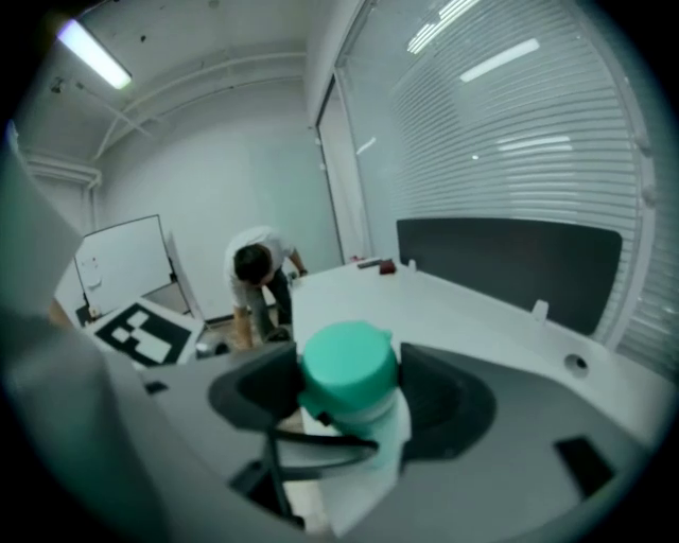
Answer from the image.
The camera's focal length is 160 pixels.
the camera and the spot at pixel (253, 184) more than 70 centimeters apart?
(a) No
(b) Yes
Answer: b
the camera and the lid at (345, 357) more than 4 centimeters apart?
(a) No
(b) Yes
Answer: b
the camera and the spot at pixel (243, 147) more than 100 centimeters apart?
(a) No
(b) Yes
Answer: b
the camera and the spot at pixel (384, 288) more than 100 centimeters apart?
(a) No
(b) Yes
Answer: a
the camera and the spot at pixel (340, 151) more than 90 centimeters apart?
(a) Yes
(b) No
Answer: a
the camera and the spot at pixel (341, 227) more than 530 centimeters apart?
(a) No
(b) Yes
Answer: a
